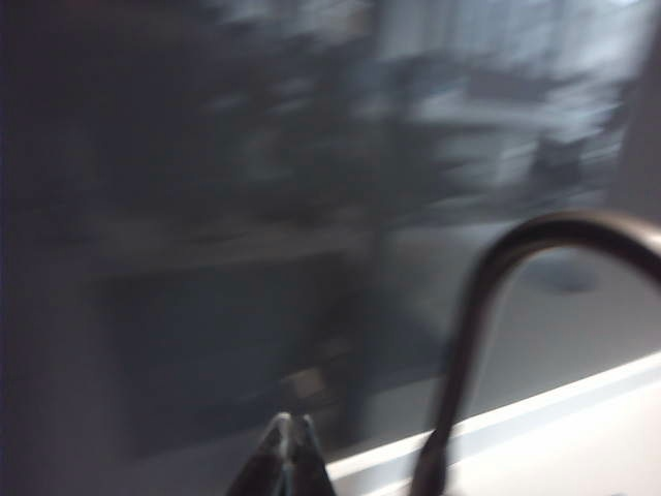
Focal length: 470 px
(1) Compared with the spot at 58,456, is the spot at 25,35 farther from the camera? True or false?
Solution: false
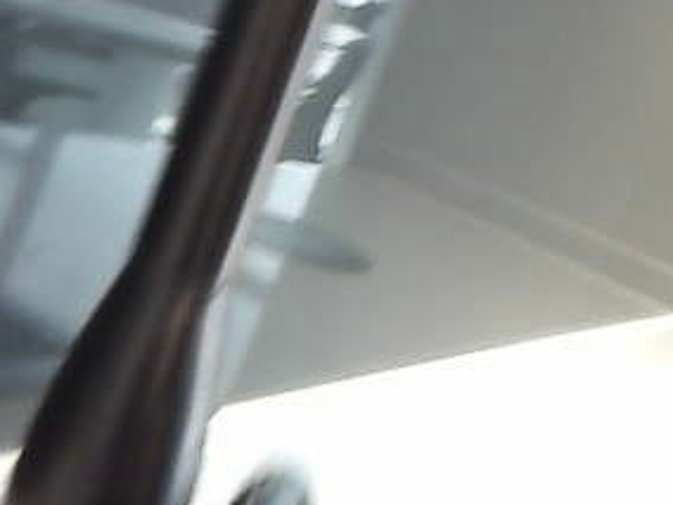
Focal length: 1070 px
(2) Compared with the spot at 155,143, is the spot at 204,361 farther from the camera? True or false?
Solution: false
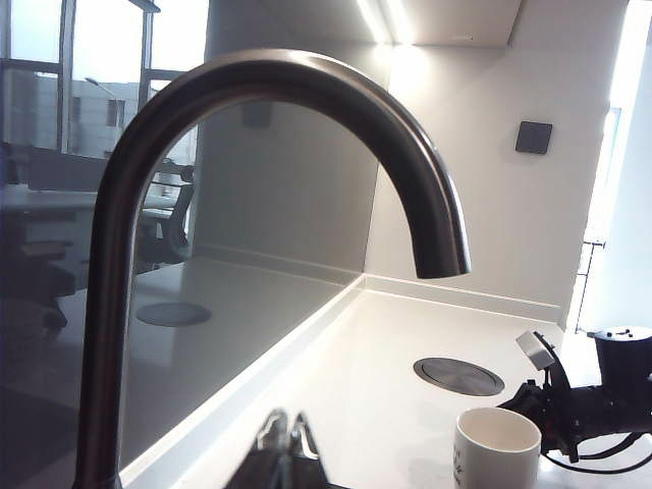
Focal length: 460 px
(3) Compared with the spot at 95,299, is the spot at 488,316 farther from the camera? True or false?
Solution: true
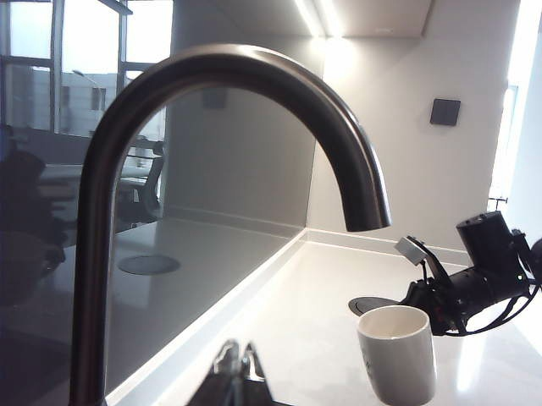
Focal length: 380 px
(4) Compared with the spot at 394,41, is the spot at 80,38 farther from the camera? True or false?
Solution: false
